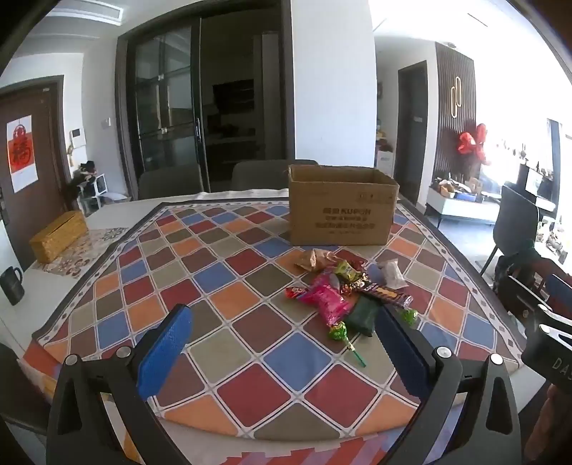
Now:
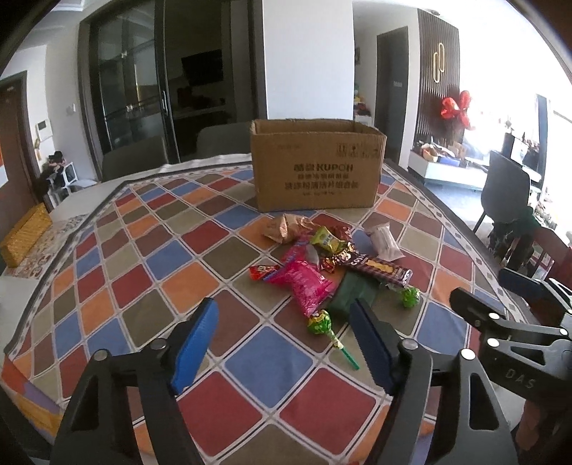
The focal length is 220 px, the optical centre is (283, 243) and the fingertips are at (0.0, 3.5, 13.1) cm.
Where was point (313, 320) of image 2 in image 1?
[334, 328]
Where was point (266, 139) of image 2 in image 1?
[301, 186]
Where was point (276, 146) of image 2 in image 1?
[309, 192]
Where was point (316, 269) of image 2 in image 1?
[337, 292]
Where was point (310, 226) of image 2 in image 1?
[334, 259]
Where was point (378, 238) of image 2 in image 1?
[387, 270]
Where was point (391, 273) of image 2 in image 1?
[395, 298]
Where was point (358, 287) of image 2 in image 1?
[369, 307]
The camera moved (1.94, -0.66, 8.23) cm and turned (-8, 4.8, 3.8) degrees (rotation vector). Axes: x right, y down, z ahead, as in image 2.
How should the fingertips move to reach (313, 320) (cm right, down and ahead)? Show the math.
Match in image 1: (334, 328)
Lens distortion: too large to triangulate
Estimated depth: about 20.8 cm
Right of the camera: about 3.0 cm
Down from the camera: about 7.7 cm
Offset = (right, down, depth) - fingertips = (3.0, 7.7, 20.8) - (0.0, 3.5, 13.1) = (3.0, 4.2, 7.7) cm
Between the fingers? no
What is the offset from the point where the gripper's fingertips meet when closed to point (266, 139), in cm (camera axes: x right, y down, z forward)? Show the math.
Match in image 1: (301, 186)
Lens distortion: too large to triangulate
Estimated depth: about 31.1 cm
Right of the camera: about -2.5 cm
Down from the camera: about -15.9 cm
Offset = (right, down, depth) - fingertips = (-2.5, -15.9, 31.1) - (0.0, 3.5, 13.1) = (-2.5, -19.4, 18.0) cm
Between the fingers? no
